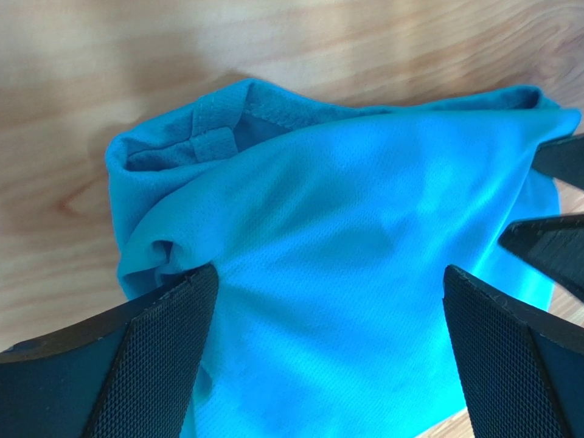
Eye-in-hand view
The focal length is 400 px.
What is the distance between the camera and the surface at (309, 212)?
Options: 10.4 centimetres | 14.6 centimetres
14.6 centimetres
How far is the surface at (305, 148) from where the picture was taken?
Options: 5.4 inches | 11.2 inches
5.4 inches
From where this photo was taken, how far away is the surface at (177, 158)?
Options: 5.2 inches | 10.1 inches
5.2 inches
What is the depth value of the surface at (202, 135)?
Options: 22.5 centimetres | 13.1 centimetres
13.1 centimetres
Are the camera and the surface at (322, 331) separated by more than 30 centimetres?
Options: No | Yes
No
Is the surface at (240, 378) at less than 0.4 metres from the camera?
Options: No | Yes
Yes
